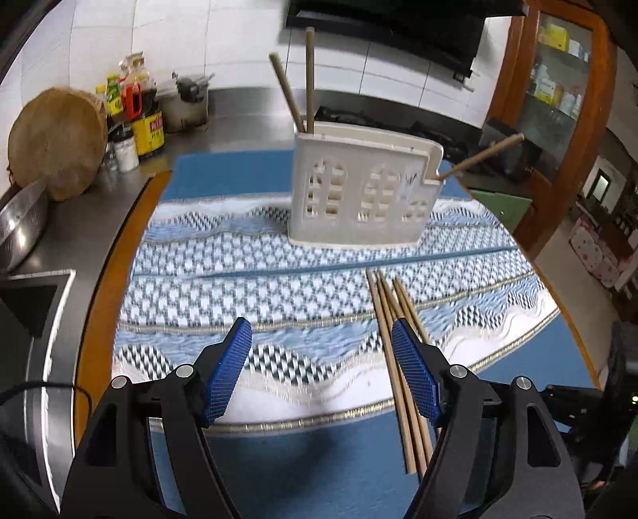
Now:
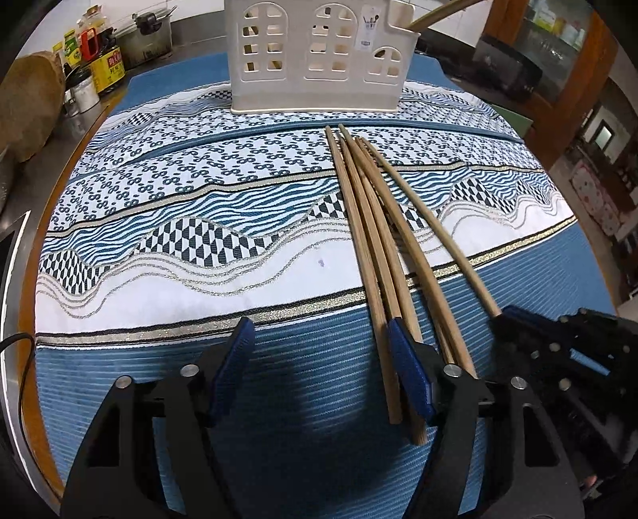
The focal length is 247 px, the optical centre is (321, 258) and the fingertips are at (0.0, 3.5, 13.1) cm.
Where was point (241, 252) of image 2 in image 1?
[318, 377]
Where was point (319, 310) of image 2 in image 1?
[367, 413]
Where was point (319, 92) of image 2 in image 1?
[362, 234]
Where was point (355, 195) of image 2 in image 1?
[388, 333]
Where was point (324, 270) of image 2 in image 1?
[370, 389]
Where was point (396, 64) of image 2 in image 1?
[424, 209]
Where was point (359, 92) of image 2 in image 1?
[393, 232]
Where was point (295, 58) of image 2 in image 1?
[348, 208]
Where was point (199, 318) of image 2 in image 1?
[291, 419]
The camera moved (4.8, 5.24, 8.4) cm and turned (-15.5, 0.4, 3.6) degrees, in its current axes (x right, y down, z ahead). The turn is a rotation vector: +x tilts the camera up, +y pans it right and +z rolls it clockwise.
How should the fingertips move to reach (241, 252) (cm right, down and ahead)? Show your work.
Same point in image 1: (318, 377)
Lens distortion: small
With the camera's turn undone = (318, 377) rotated by (15.5, -0.4, -3.6) degrees = (321, 303)
Disparity in x = 321 - 241 = 80 px
Pixels from centre = 321 - 321 = 0 px
Depth = (focal length * move right - pixels from centre * move ahead) / disparity = (247 * 4.8 - 0 * 8.4) / 80 = (1185.6 - 0) / 80 = 1185.6 / 80 = 14.8 cm
Right of the camera ≈ -5.0 cm
Down from the camera ≈ -0.4 cm
From the fingertips = (right, down, depth) - fingertips = (-5.0, -0.4, 14.8) - (0.0, 3.5, 13.1) = (-5.0, -3.9, 1.7) cm
Between the fingers? no
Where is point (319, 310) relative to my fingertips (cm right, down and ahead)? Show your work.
Same point in image 1: (367, 413)
Lens distortion: too large to triangulate
Depth ≈ 13.3 cm
Right of the camera = (x - centre x) * depth / focal length = (319 - 321) * 13.3 / 247 = -0.1 cm
Down from the camera = (y - centre y) * depth / focal length = (310 - 258) * 13.3 / 247 = 2.8 cm
From the fingertips = (right, down, depth) - fingertips = (-0.1, 2.8, 13.3) - (0.0, 3.5, 13.1) = (-0.1, -0.7, 0.2) cm
Between the fingers? yes
